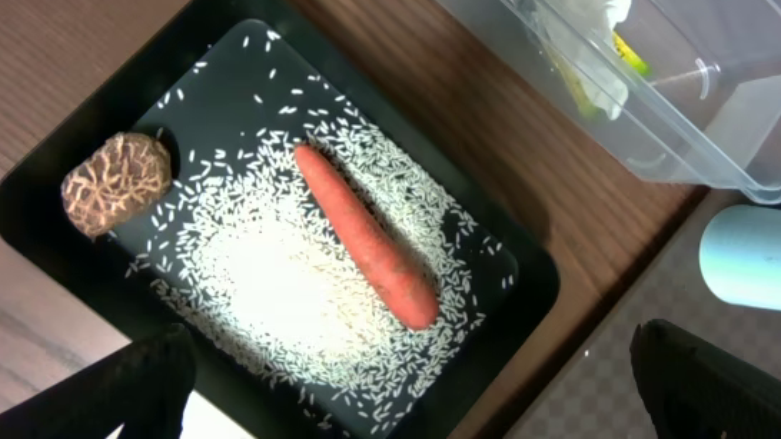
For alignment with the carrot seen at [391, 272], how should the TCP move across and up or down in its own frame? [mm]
13 mm left, 98 mm down.

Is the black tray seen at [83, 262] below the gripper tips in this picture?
No.

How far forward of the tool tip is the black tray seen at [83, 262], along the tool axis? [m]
Approximately 0.15 m.

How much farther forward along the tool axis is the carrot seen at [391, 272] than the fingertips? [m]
Approximately 0.15 m.

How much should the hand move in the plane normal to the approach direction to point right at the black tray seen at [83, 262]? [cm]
19 cm left, 9 cm down.

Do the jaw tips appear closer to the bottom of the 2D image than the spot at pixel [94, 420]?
No.

